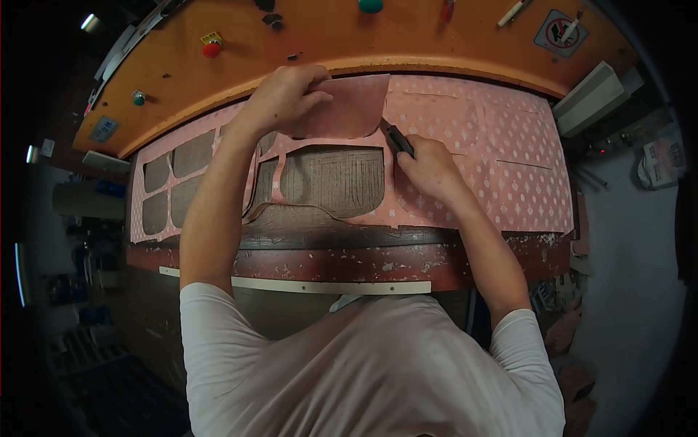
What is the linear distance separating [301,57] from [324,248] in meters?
0.415

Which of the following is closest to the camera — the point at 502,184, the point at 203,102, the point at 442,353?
the point at 442,353

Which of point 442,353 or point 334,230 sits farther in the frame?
point 334,230

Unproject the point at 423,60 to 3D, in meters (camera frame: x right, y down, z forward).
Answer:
(0.149, -0.357, 0.359)

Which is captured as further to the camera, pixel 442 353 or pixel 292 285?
pixel 292 285

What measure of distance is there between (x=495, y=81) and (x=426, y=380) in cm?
60.2

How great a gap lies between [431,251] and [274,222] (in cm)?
32.7

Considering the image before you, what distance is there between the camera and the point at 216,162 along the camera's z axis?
213 mm

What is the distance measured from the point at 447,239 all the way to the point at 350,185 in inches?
8.70

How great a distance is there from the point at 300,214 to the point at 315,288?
0.152 metres

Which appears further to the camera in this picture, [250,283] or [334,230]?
[250,283]

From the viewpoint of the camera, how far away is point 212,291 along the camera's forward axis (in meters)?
0.222

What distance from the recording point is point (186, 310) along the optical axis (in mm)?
203

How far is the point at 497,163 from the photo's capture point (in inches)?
15.07

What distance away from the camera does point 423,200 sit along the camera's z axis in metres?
0.401

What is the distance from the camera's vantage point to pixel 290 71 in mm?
206

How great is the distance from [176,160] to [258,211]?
0.399 m

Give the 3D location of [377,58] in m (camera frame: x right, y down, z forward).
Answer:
(0.050, -0.359, 0.368)

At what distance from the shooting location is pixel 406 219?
0.404 m

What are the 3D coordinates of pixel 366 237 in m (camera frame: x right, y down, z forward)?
(0.024, 0.016, 0.429)

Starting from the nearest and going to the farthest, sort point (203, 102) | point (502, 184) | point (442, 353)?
point (442, 353) → point (502, 184) → point (203, 102)

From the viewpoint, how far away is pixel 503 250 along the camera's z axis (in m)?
0.261

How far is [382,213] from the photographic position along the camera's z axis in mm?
410
